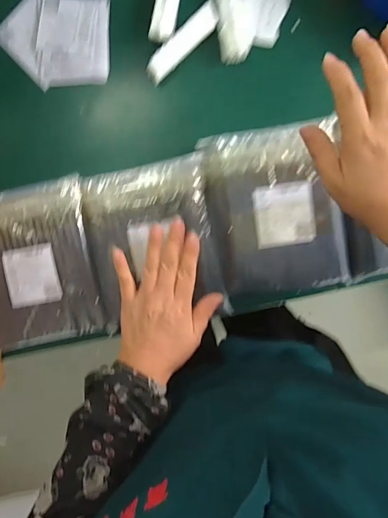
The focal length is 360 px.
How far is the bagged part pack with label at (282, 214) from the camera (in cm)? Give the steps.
Edge pixels: (255, 130), (294, 298)
Actual span ≈ 19.1 cm
Span in pixels = √((294 − 255)² + (298 − 130)²) = 172 px
Depth = focal length × actual span ÷ span in pixels = 360 × 19.1 ÷ 172 = 40.0 cm
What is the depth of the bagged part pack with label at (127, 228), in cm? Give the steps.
Edge pixels: (83, 181), (118, 330)
Actual span ≈ 17.6 cm
Span in pixels = √((118 − 83)² + (330 − 181)²) = 153 px
Depth = focal length × actual span ÷ span in pixels = 360 × 17.6 ÷ 153 = 41.4 cm
